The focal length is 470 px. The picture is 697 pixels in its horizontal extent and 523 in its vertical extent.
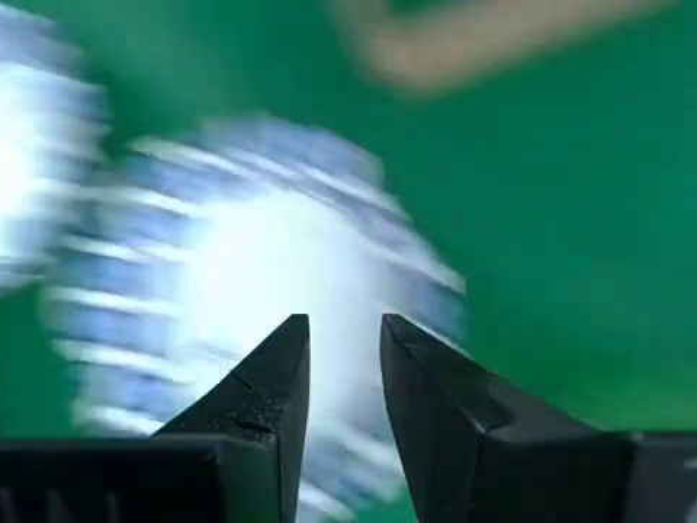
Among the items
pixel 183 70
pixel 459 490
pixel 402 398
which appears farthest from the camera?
pixel 183 70

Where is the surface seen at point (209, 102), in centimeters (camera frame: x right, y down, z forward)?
(-7.7, -8.9, 25.8)

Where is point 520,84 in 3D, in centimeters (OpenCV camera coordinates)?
(7.8, -8.0, 22.1)

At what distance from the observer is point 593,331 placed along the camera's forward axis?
8.43 inches

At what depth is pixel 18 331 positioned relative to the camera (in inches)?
11.31

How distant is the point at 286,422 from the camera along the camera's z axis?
0.07 m

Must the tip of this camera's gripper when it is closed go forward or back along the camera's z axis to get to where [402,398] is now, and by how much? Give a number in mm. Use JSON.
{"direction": "back", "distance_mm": 22}

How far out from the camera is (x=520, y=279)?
221 mm

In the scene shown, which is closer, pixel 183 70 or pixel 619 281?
pixel 619 281

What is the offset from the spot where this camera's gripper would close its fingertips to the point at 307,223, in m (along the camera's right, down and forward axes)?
(-0.023, -0.038, 0.125)

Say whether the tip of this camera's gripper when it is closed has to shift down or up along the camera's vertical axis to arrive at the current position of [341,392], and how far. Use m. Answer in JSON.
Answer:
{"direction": "down", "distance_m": 0.045}

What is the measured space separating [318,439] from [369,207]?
0.383 ft

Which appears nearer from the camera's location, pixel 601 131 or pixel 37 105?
pixel 601 131

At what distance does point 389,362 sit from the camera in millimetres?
95

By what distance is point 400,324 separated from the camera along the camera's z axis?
9.9 centimetres

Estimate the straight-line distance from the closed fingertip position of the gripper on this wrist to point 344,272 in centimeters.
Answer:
12.3

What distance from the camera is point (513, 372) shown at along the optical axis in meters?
0.22

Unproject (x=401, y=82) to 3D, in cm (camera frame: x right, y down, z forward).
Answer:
(2.5, -8.7, 23.3)

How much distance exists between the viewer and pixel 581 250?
0.22 metres

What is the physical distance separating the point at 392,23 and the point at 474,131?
0.07m

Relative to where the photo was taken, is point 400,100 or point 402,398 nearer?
point 402,398

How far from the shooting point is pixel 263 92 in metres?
0.25

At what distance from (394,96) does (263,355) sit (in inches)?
7.24

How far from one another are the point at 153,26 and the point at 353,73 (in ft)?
0.42

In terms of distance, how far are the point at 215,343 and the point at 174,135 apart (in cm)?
12.0

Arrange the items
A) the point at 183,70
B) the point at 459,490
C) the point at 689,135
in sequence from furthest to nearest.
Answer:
the point at 183,70, the point at 689,135, the point at 459,490

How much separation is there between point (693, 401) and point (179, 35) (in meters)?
0.31
